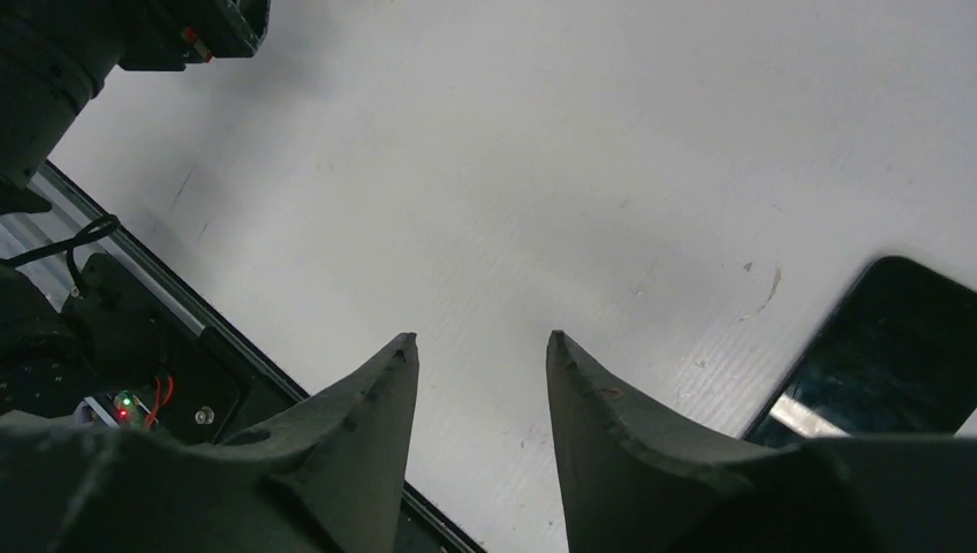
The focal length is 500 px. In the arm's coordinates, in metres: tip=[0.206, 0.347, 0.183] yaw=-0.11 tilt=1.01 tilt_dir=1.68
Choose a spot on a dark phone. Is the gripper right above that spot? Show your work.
Dark phone: at (884, 375)
Where the gripper would land: (562, 330)
Gap right in the picture ≈ 0.168 m
Gap up in the picture ≈ -0.023 m
Picture right, in the arm's axes = (cos(yaw), sin(yaw)) = (cos(-0.11), sin(-0.11)) = (0.994, -0.110)
Picture up, in the arm's axes = (-sin(yaw), cos(yaw)) = (0.110, 0.994)
Move = gap right × picture right + gap up × picture up = 0.168 × (0.994, -0.110) + (-0.023) × (0.110, 0.994) = (0.164, -0.041) m
New position = tip + move = (0.206, 0.347) + (0.164, -0.041) = (0.370, 0.306) m
Length of the move = √(0.164² + (-0.041)²) = 0.169 m
Lined up (within 0.02 m)? 0.169 ≥ 0.02, so no
